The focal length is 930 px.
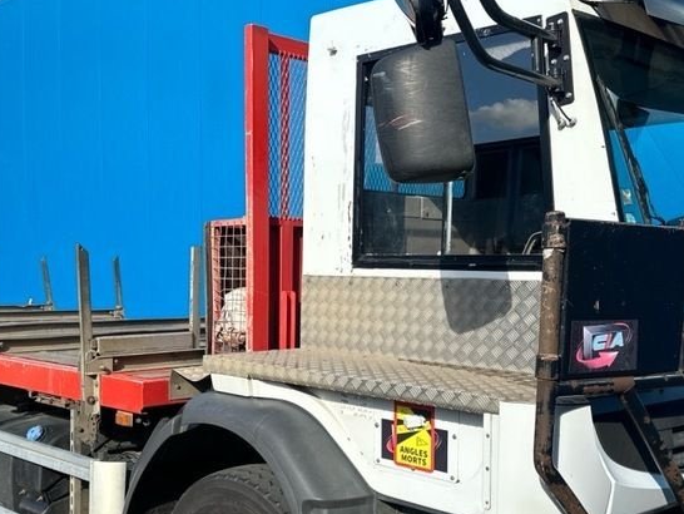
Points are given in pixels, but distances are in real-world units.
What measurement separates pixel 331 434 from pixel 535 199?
99 cm

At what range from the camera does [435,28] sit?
8.12 ft

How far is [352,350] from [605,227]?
1142 millimetres

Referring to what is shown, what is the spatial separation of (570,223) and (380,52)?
1.20 meters

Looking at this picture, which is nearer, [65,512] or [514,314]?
[514,314]

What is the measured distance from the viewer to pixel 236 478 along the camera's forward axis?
3.16 meters

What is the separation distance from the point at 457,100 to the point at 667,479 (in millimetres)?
1173

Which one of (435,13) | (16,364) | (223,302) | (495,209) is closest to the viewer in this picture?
(435,13)

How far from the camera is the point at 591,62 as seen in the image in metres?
2.85

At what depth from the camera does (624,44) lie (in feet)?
9.78

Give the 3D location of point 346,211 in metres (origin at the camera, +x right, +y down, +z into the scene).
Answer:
(0.01, -0.16, 3.28)

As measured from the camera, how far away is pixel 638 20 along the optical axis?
2.94m

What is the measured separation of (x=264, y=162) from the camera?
3632mm

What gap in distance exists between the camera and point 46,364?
14.4 ft

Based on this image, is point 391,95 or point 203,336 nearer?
point 391,95

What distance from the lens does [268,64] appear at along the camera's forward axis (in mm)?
3679

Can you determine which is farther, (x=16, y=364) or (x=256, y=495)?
(x=16, y=364)

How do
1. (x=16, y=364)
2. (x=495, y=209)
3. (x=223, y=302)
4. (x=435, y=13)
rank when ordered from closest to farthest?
(x=435, y=13)
(x=495, y=209)
(x=223, y=302)
(x=16, y=364)

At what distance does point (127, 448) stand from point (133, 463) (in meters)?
0.33

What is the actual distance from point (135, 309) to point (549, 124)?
9.29 metres

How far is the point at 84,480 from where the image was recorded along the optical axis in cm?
403

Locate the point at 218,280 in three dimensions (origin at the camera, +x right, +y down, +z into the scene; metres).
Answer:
(-0.51, 0.10, 3.85)

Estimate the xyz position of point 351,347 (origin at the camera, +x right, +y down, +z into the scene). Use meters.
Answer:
(0.03, 0.32, 3.26)
